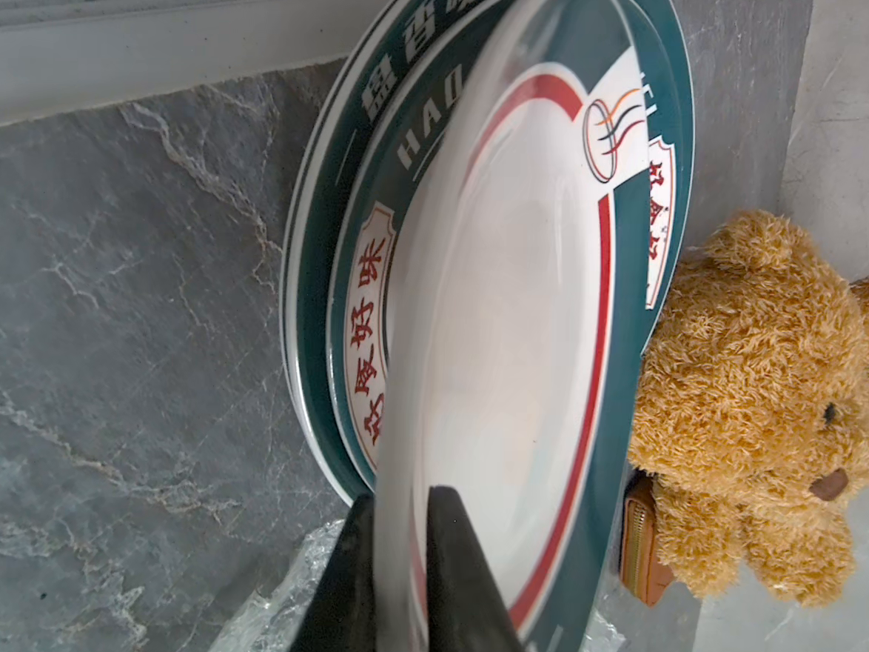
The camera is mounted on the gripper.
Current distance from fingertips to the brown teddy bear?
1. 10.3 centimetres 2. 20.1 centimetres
2. 20.1 centimetres
